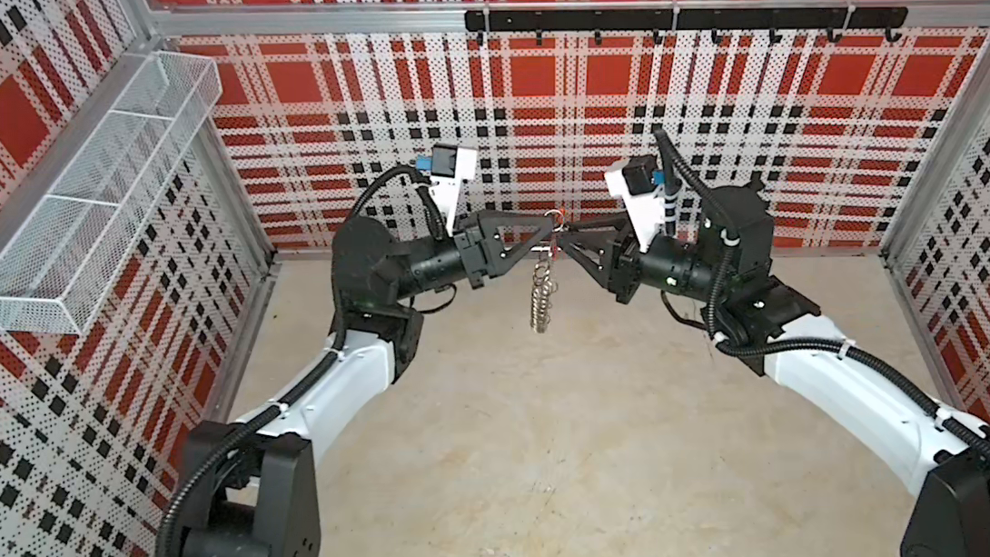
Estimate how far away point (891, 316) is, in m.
1.16
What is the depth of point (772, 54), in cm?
99.4
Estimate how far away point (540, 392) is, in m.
1.05
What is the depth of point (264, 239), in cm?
126.0
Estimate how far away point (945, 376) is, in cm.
111.8
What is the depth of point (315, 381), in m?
0.57
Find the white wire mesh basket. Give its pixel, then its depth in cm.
(177, 90), 93.7 cm
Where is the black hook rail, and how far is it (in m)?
(599, 20), 0.910 m
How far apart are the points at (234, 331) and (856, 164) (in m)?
1.14
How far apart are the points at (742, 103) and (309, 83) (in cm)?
68.0
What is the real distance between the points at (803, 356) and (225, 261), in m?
1.00
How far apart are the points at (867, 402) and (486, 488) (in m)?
0.57
